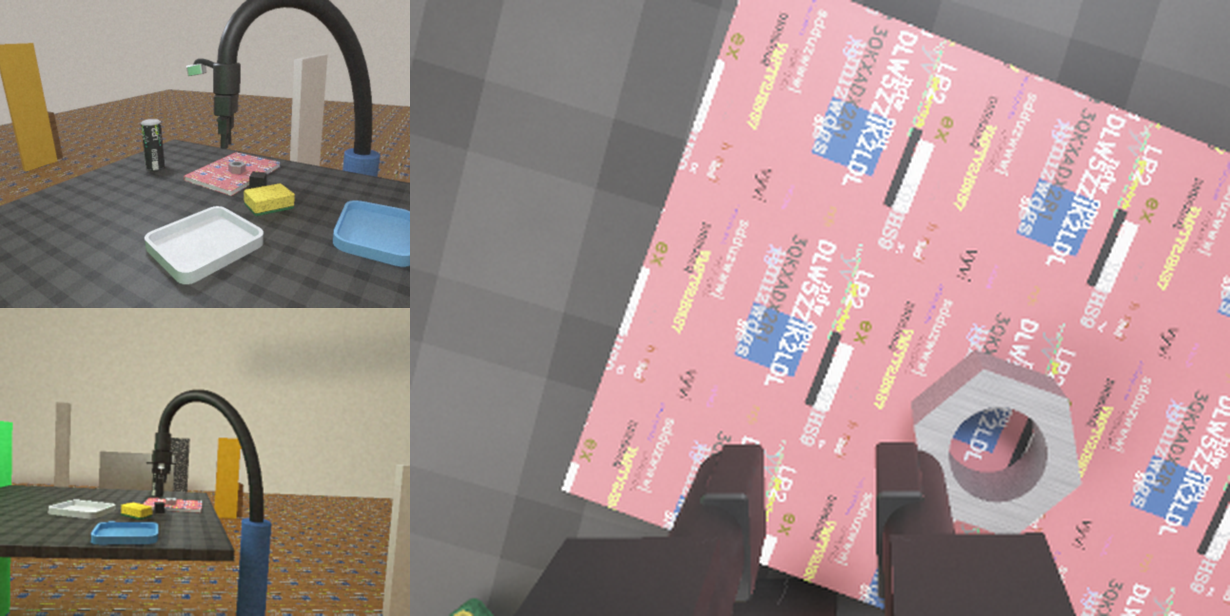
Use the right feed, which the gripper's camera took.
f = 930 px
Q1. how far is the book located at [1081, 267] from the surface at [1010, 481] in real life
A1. 5.9 cm

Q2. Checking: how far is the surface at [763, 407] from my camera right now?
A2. 25.4 cm

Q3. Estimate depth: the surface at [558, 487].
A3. 27.4 cm

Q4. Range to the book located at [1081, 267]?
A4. 24.1 cm

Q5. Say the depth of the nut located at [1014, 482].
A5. 24.2 cm

